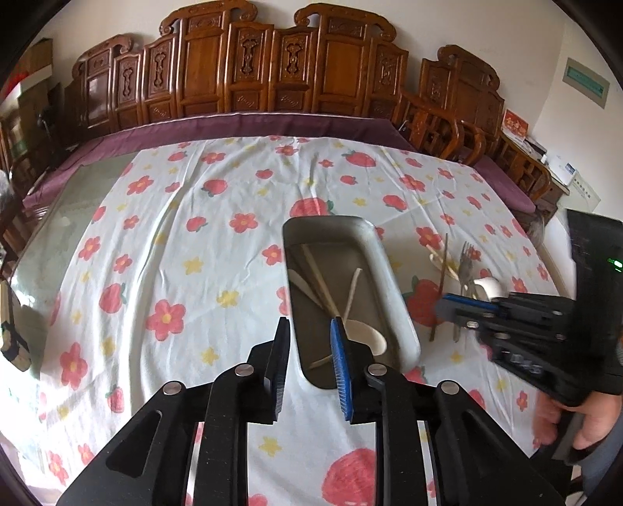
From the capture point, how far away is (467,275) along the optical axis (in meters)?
0.327

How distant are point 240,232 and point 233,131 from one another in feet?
2.261

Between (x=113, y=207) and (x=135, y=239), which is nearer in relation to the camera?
(x=135, y=239)

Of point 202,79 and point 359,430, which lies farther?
point 202,79

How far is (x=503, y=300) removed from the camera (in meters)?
0.148

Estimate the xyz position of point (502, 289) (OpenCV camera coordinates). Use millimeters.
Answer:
(361, 46, 344)

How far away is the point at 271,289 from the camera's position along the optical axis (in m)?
0.295

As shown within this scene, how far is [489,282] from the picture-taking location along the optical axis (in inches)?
12.58

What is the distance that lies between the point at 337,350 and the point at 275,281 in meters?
0.216

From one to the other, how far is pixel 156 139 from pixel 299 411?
1.083m

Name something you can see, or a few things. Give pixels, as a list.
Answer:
- green wall sign (586,82)

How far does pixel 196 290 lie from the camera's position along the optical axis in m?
0.279

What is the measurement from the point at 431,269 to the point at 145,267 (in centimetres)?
43.5

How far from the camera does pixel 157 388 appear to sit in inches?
7.81

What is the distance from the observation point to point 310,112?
1.038 meters

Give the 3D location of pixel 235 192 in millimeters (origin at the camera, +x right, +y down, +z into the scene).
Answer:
(-136, -130, 401)

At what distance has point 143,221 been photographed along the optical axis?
1.111 feet

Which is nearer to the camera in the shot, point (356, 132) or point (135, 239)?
point (135, 239)
